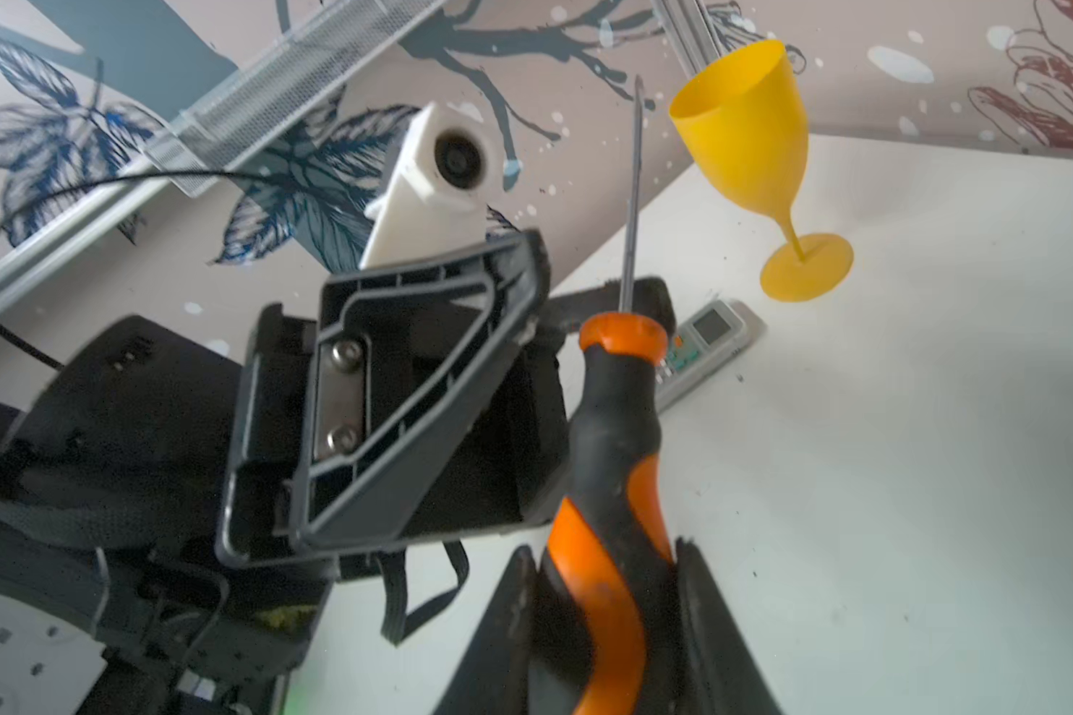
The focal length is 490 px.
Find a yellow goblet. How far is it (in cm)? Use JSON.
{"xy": [735, 111], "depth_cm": 29.7}
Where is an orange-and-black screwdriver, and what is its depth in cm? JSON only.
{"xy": [605, 653], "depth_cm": 6.8}
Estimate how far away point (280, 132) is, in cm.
50.1
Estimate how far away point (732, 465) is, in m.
0.321
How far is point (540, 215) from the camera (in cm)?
67.4
